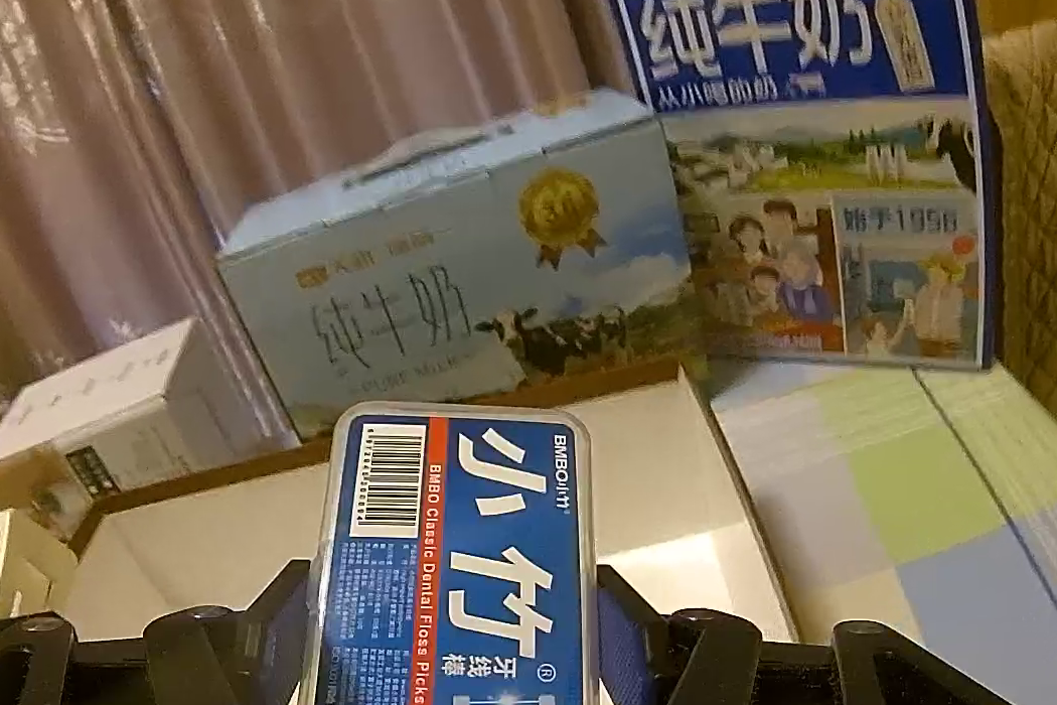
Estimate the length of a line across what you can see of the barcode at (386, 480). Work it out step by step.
True size ≈ 1.2 cm
Edges: (355, 478), (421, 484)
Size in the image = sqrt((421 - 355)^2 + (484 - 478)^2) = 66 px
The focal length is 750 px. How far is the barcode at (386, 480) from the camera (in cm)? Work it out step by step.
Distance = focal length * true size / size in the image = 750 * 1.2 / 66 = 13.6 cm
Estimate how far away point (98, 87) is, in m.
1.249
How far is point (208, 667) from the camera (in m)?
0.081
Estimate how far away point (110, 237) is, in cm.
141.4
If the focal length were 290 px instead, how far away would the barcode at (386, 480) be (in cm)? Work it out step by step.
Distance = focal length * true size / size in the image = 290 * 1.2 / 66 = 5.3 cm
